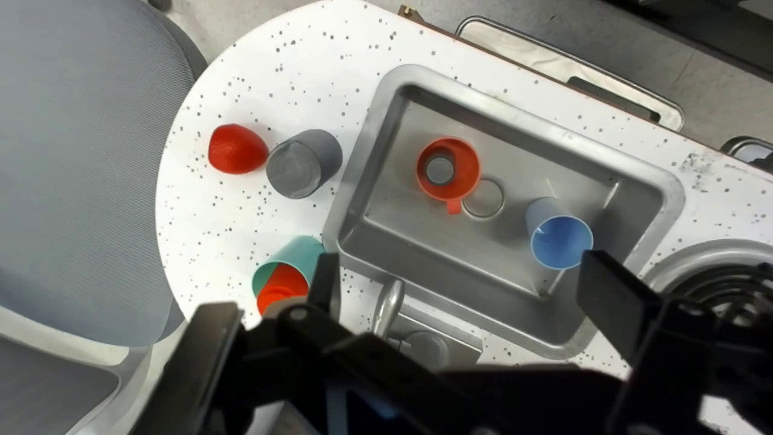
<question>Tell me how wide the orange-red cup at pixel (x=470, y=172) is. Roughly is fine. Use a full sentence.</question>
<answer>Edge to edge, the orange-red cup at pixel (x=470, y=172) spans 2 in.</answer>
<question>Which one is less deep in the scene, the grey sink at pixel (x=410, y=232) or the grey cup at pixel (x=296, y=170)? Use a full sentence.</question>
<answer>Between the grey sink at pixel (x=410, y=232) and the grey cup at pixel (x=296, y=170), the one more in the foreground is the grey cup.</answer>
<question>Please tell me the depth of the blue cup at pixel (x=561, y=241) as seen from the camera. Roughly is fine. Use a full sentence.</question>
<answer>The picture puts the blue cup at pixel (x=561, y=241) at a depth of 14 in.</answer>
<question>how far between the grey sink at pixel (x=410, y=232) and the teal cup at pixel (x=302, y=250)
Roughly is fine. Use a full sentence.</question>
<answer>The actual distance between the grey sink at pixel (x=410, y=232) and the teal cup at pixel (x=302, y=250) is close to 5 in.</answer>
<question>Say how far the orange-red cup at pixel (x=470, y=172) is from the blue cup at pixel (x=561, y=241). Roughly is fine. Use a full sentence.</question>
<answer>Going straight from the orange-red cup at pixel (x=470, y=172) to the blue cup at pixel (x=561, y=241) covers 4 in.</answer>
